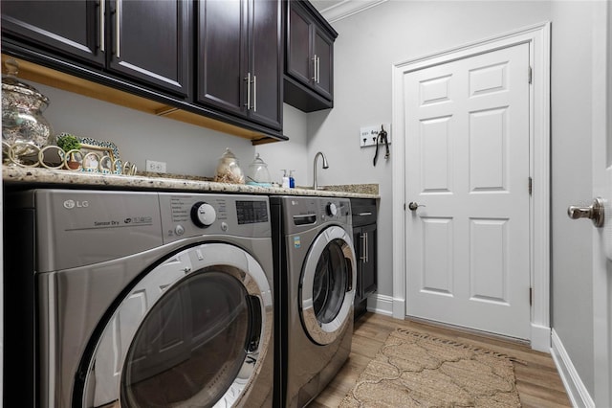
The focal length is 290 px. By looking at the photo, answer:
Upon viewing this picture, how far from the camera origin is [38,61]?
3.18 feet

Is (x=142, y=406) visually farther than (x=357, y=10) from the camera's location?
No

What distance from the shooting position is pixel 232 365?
3.15 ft

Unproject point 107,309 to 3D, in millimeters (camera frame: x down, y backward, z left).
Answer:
(226, -616, 425)

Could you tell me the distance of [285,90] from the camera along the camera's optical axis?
7.41 ft

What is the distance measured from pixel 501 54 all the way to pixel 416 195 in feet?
3.60

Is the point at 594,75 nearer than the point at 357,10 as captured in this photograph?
Yes

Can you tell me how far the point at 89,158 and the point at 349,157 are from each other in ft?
6.13

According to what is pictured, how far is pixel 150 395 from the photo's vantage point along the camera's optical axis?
760 mm

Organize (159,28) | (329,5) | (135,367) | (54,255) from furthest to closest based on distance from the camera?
(329,5), (159,28), (135,367), (54,255)

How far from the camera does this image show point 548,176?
5.84 ft

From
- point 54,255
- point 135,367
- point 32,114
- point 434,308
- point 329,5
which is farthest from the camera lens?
point 329,5

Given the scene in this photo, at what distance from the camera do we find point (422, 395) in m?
1.34

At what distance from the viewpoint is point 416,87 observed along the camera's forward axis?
2.24m

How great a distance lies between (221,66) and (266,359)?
56.5 inches

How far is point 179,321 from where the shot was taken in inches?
32.5

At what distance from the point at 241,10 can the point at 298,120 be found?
113 cm

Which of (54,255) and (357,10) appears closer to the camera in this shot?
(54,255)

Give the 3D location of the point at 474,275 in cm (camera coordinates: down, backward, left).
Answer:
(50, -203, -119)

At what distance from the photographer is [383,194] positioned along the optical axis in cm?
238

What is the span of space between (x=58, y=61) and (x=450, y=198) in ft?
7.43

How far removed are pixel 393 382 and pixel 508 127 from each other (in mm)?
1738

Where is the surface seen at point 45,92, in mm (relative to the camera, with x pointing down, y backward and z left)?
(-474, -1223, 1108)
